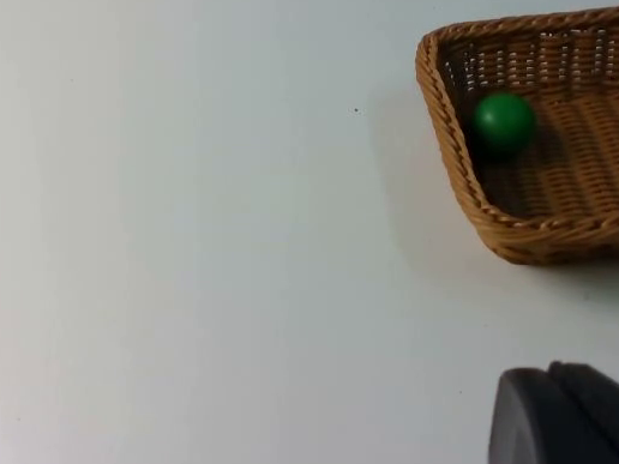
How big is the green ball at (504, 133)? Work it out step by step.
Physical size ≈ 4.5 cm
Edges: (504, 92), (504, 158)
Apparent size = 158 - 92 = 66 px
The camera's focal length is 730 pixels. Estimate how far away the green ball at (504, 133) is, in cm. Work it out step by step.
Depth = focal length × physical size / apparent size = 730 × 4.5 / 66 = 49.8 cm
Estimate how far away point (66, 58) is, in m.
0.636
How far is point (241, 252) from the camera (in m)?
0.482
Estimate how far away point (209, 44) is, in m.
0.635
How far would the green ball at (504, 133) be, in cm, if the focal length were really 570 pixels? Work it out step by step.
Depth = focal length × physical size / apparent size = 570 × 4.5 / 66 = 38.9 cm
